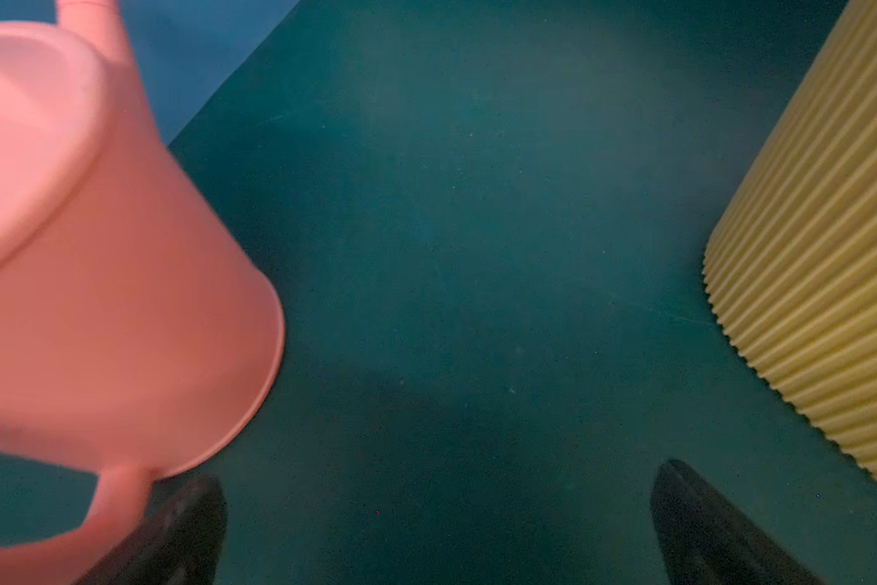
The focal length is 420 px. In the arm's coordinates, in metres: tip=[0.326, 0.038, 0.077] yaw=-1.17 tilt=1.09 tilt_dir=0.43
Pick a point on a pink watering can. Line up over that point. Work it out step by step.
Pink watering can: at (30, 253)
Spot straight below the gripper: (437, 515)
Error right in the image ~ -0.075 m
Error up in the image ~ 0.034 m
Image right, in the arm's axes = (cos(yaw), sin(yaw)) = (cos(-1.17), sin(-1.17)) = (0.390, -0.921)
Image up, in the arm's axes = (-sin(yaw), cos(yaw)) = (0.921, 0.390)
Move = error right * image right + error up * image up = -0.075 * (0.390, -0.921) + 0.034 * (0.921, 0.390) = (0.002, 0.082) m
Goal = tip + move = (0.326, 0.038) + (0.002, 0.082) = (0.328, 0.120) m
Length of the move = sqrt(0.002**2 + 0.082**2) = 0.082 m
Lined up to begin with (within 0.02 m)? 0.082 >= 0.02, so no
